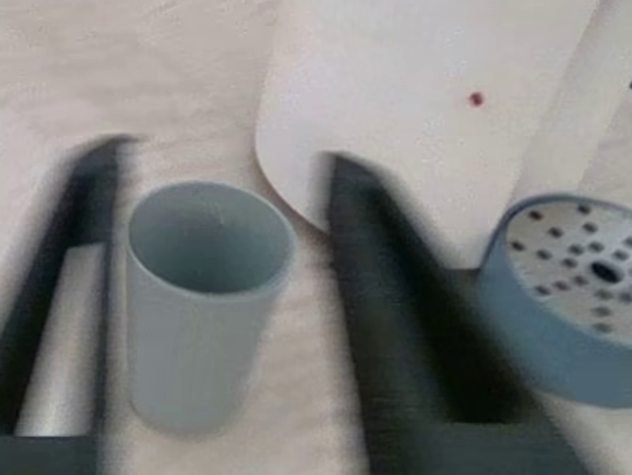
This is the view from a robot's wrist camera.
Question: Depth estimate for pixel column 193, row 461, please. In cm, please. Round it. Answer in JSON.
Answer: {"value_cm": 45}

Question: Length of the straight line joining pixel column 328, row 385 and pixel column 527, row 273 (cm)? Round it. Answer in JSON.
Answer: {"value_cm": 13}

Question: Check whether pixel column 19, row 39 lies at a greater depth than pixel column 580, row 348. Answer in JSON.
Answer: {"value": true}

Question: Estimate the true distance between pixel column 11, row 14 and pixel column 580, row 348. In cm, please. Round it. Answer in JSON.
Answer: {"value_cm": 53}

Question: Tell me the distance from the camera to pixel column 527, row 273. In cm, please. Round it. Answer in JSON.
Answer: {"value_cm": 54}

Question: Can you see whether pixel column 11, row 14 or pixel column 328, row 385 is farther from the camera? Answer in JSON.
Answer: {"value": "pixel column 11, row 14"}

